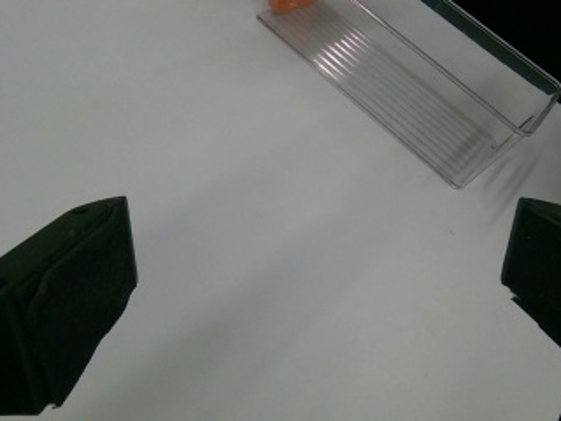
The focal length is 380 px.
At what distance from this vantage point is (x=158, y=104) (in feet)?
0.930

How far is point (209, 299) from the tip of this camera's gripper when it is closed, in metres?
0.130

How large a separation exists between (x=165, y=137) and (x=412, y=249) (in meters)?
0.193

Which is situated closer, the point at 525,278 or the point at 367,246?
the point at 525,278

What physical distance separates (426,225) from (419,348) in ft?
0.313

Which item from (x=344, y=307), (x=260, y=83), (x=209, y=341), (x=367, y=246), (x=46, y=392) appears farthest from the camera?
(x=260, y=83)

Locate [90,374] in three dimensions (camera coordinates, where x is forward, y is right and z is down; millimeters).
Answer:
(186, -91, 79)

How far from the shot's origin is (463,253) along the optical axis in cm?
28.3

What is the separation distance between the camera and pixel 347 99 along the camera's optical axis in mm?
340

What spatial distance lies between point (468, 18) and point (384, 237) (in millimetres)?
237

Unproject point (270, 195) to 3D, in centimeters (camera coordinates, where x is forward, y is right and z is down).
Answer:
(26.6, -0.6, -1.0)

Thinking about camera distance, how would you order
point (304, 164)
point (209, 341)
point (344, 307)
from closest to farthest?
point (209, 341) < point (344, 307) < point (304, 164)

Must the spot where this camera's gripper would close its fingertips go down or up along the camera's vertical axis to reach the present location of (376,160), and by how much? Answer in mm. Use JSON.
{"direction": "up", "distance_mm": 43}

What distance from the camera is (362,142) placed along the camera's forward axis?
0.316 meters

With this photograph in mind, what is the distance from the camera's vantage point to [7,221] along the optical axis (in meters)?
0.213

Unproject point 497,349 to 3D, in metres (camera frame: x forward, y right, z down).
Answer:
(0.247, 0.145, 0.093)

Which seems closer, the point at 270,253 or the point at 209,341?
the point at 209,341

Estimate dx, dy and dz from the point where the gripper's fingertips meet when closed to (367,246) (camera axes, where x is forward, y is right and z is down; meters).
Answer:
(0.153, 0.047, 0.023)

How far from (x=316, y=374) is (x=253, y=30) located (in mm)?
301

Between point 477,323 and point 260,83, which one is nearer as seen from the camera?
point 477,323

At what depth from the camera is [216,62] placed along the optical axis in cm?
32.2

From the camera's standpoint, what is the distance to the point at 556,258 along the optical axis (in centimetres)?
7.5

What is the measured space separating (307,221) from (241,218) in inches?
1.81

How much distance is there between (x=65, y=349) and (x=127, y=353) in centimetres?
14.2

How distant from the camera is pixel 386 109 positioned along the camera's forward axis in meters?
0.345

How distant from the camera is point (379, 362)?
0.734 feet

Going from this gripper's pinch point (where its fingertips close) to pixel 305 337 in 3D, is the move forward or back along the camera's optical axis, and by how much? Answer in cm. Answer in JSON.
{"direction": "forward", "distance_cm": 10.9}
